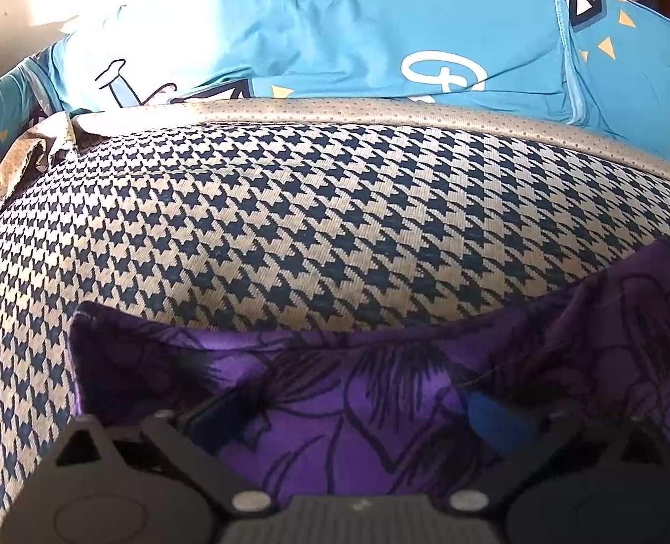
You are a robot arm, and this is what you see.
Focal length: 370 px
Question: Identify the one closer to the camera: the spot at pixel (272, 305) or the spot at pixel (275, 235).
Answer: spot at pixel (272, 305)

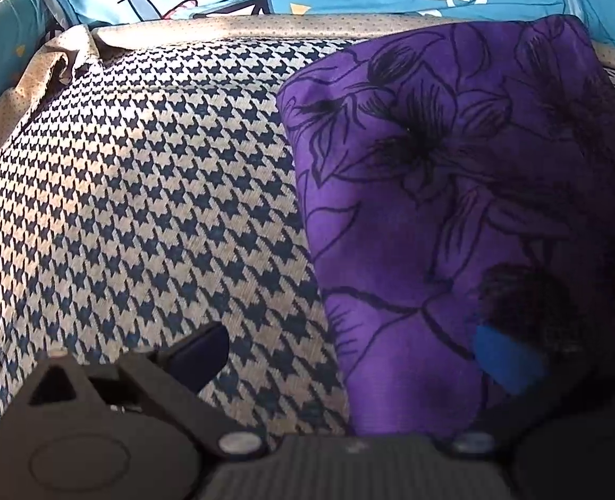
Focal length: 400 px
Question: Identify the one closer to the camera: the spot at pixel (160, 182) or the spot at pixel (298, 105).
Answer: spot at pixel (298, 105)

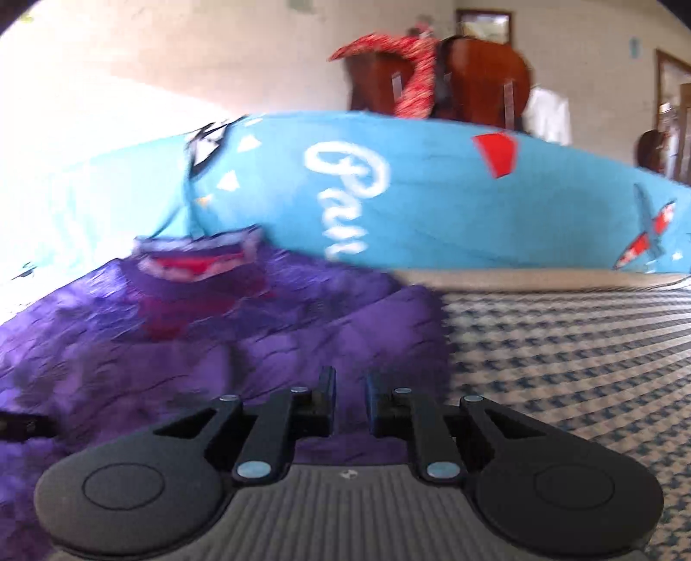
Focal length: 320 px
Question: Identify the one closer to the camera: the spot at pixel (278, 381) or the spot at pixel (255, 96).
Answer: spot at pixel (278, 381)

